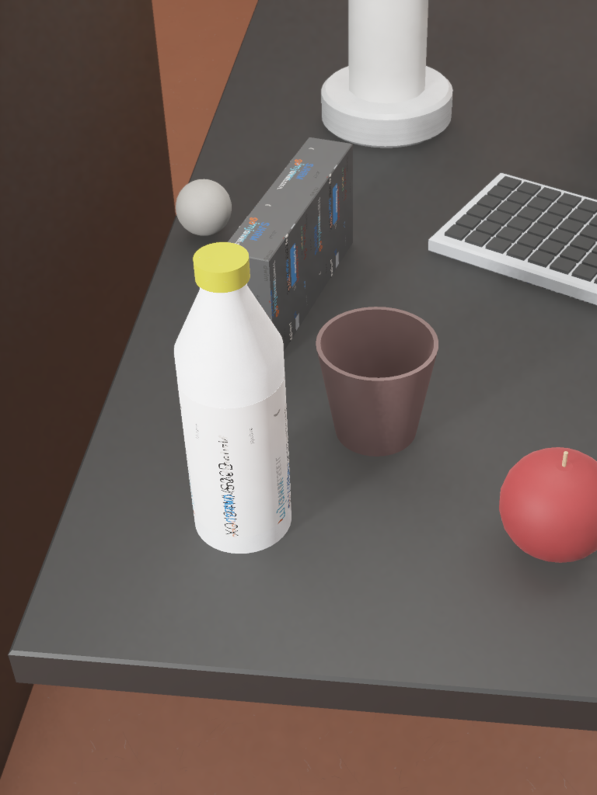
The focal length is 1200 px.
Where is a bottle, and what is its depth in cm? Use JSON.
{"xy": [233, 407], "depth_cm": 67.2}
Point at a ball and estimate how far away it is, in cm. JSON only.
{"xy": [204, 207], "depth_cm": 100.2}
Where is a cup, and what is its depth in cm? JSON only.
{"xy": [376, 353], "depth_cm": 83.2}
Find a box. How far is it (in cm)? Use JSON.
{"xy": [300, 232], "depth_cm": 88.3}
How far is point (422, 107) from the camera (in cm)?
113.3
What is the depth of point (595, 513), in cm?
69.6
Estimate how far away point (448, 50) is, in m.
1.314
